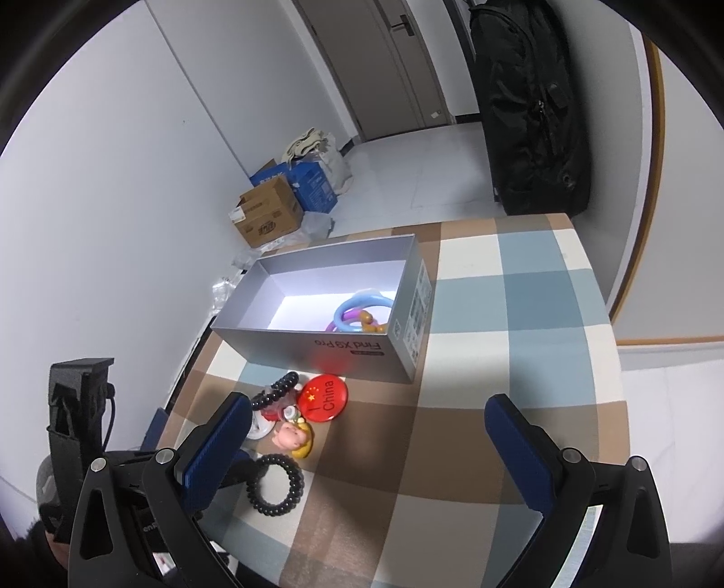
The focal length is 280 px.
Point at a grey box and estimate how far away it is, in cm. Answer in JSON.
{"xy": [275, 317], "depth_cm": 30.9}
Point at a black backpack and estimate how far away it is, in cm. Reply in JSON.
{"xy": [534, 125], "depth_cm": 27.8}
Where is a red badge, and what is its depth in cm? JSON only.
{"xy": [322, 399], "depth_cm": 21.2}
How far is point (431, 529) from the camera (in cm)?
12.7
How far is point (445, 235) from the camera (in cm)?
29.7
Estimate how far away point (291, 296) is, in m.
0.32
